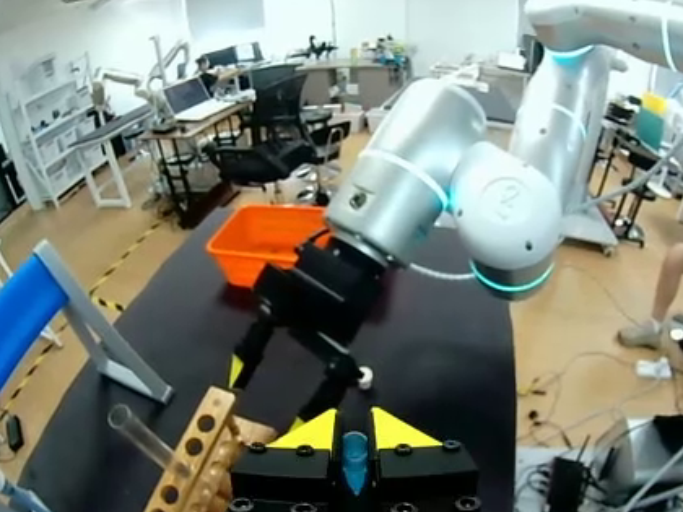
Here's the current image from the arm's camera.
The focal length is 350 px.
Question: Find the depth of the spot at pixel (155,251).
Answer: 83.1in.

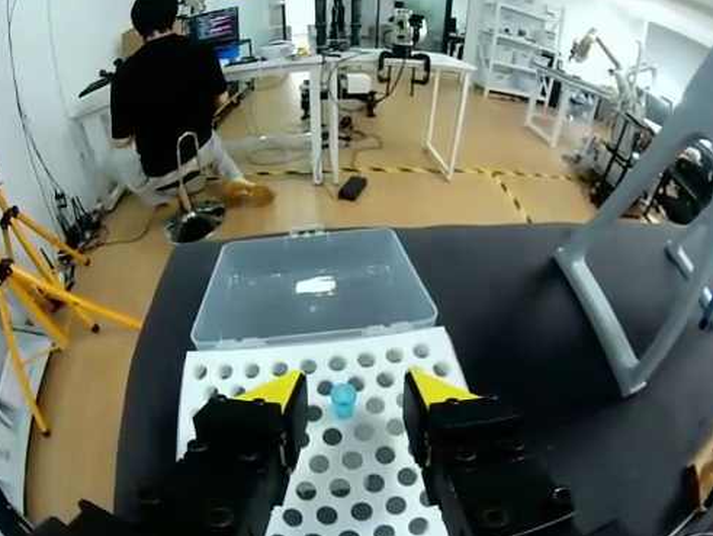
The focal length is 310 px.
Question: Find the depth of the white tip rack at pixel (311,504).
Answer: 3.5in.

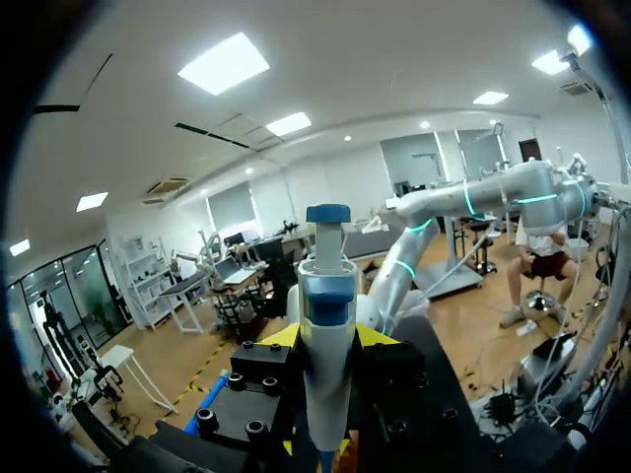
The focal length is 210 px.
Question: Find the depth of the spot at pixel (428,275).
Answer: 97.9in.

